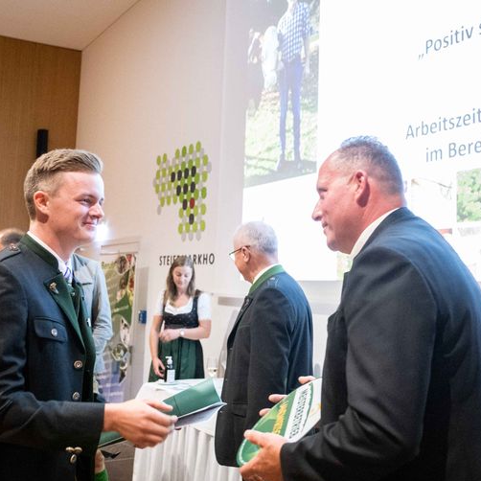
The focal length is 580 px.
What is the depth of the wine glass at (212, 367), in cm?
479.7
